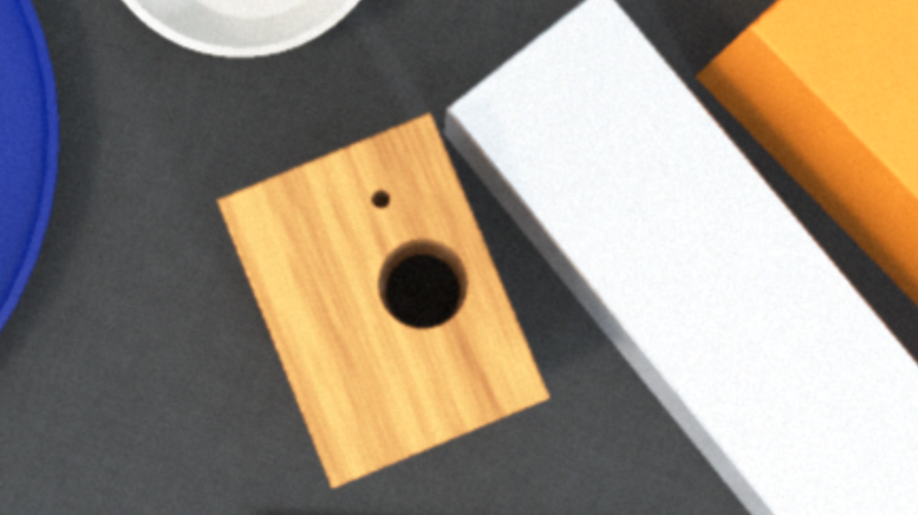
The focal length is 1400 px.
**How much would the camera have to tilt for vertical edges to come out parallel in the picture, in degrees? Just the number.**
87

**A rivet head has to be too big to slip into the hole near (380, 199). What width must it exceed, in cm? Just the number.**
0.5

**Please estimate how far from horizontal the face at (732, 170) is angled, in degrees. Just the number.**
0

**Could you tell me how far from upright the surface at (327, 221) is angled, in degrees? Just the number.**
90

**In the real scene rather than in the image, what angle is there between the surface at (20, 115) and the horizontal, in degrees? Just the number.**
21

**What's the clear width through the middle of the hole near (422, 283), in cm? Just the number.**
2.1

